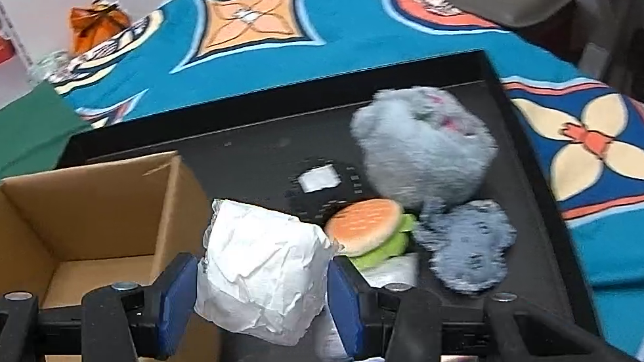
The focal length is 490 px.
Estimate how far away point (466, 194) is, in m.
0.293
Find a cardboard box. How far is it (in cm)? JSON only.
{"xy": [57, 237], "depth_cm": 34.7}
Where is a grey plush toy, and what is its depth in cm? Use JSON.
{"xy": [425, 148], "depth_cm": 28.8}
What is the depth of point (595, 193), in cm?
29.1
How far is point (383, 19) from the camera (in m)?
0.514
